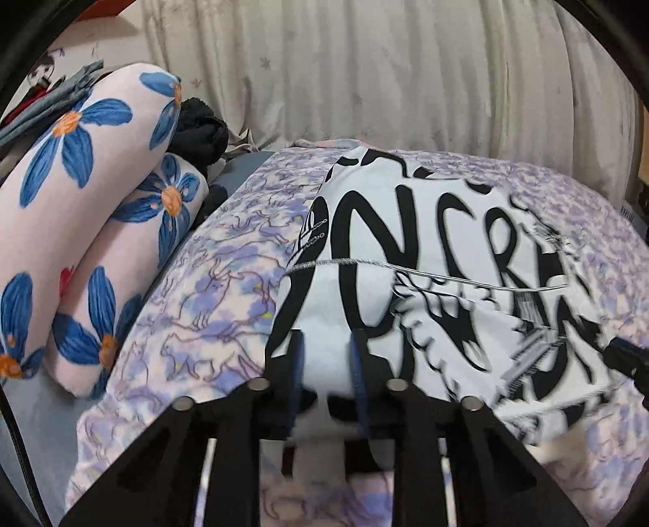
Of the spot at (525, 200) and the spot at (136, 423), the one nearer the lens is the spot at (136, 423).
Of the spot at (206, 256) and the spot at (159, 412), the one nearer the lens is the spot at (159, 412).
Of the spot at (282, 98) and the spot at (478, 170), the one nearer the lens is the spot at (478, 170).
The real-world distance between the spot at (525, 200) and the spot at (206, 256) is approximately 72 cm.
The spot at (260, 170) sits 66 cm from the camera.
